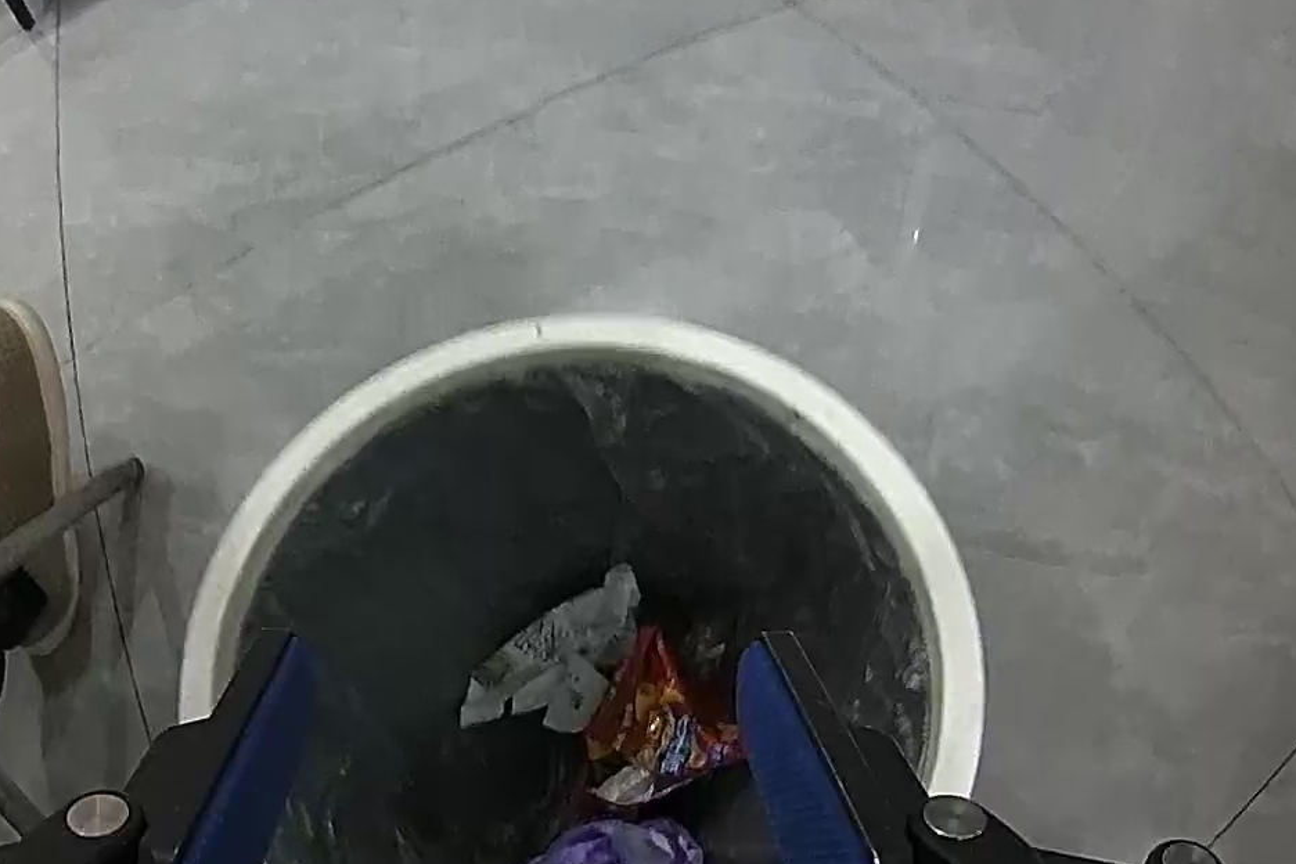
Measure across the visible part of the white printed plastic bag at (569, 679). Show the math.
Physical size ≈ 5.2 cm
Edge pixels: (529, 624), (595, 714)
Size in the image = √((595 - 529)² + (714 - 624)²) = 112 px
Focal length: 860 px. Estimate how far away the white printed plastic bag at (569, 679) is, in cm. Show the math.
Depth = focal length · physical size / size in the image = 860 · 5.2 / 112 = 39.9 cm
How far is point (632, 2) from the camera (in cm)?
80.5
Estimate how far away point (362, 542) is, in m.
0.312
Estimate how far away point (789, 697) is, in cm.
9.7
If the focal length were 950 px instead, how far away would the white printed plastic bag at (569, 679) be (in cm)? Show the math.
Depth = focal length · physical size / size in the image = 950 · 5.2 / 112 = 44.1 cm
